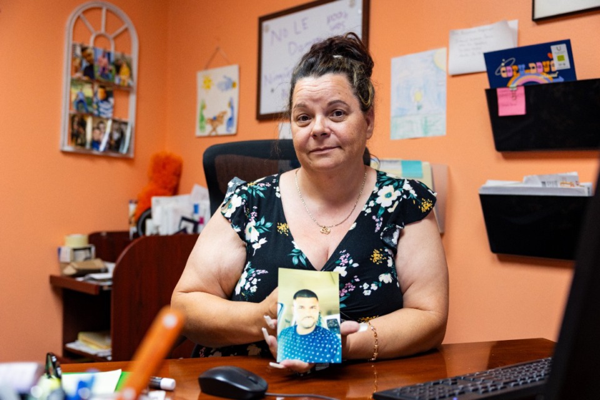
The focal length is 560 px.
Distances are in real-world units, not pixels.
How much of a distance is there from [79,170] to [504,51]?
6.57 ft

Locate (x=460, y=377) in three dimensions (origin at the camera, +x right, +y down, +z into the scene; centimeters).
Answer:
(23, 25, 79)

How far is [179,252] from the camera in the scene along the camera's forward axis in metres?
2.36

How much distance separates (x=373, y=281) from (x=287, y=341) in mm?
394

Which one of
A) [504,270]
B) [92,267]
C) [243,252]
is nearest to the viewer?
[243,252]

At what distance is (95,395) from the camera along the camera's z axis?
55cm

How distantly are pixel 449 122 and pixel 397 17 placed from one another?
0.48 metres

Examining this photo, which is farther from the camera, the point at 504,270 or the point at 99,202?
the point at 99,202

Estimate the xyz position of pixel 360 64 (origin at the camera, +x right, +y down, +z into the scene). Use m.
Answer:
(0.15, -0.33, 1.36)

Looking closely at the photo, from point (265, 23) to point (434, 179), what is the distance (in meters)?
1.20

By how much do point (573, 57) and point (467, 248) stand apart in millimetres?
671

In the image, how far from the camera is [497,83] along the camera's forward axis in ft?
5.76

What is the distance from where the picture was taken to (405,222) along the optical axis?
128 centimetres

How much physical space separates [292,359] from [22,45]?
226 cm

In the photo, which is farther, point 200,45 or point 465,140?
point 200,45

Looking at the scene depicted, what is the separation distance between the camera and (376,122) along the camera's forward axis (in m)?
2.15

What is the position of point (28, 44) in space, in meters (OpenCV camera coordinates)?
(-1.23, -0.70, 2.53)

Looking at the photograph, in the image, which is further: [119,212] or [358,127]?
[119,212]

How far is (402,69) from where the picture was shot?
2.08m

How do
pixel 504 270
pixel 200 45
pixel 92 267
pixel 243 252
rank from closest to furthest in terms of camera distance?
1. pixel 243 252
2. pixel 504 270
3. pixel 92 267
4. pixel 200 45

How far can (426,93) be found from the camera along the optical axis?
200cm

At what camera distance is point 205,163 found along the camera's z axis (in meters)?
1.62

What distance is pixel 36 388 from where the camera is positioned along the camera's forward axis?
22.2 inches
